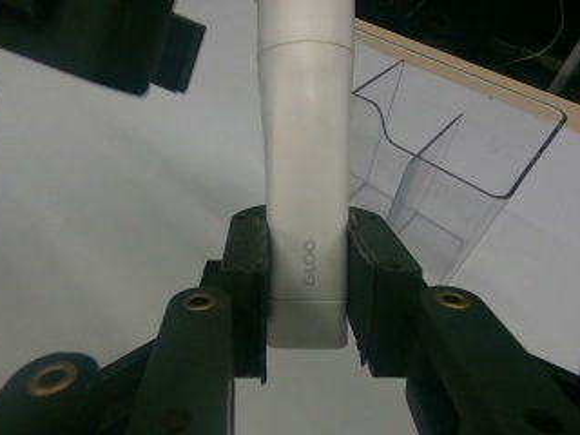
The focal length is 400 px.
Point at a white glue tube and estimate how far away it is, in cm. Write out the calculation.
Pixel: (305, 26)
Opposite edges: (267, 174), (347, 174)
Span in pixels = 347 - 267 = 80 px
Real span ~ 1.9 cm
Distance = focal length * real span / span in pixels = 400 * 1.9 / 80 = 9.5 cm
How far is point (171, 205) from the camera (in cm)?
26.7
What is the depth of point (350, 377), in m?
0.196
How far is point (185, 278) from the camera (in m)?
0.230
